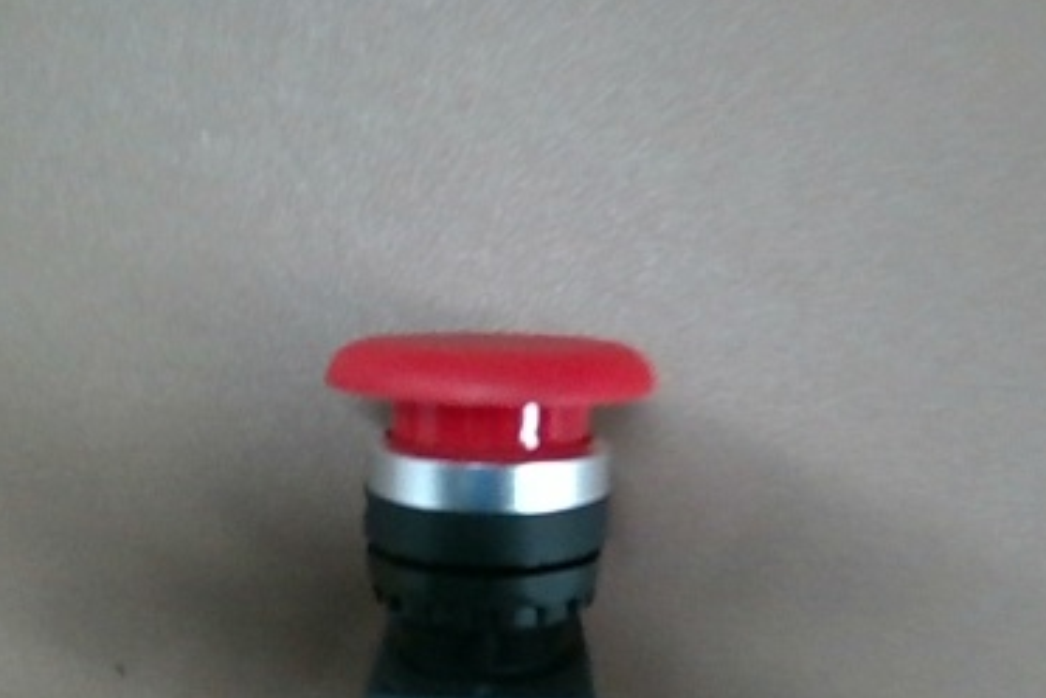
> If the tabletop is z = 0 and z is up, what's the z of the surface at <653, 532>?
Its height is 0 inches.
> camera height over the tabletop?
It's 6 inches up.
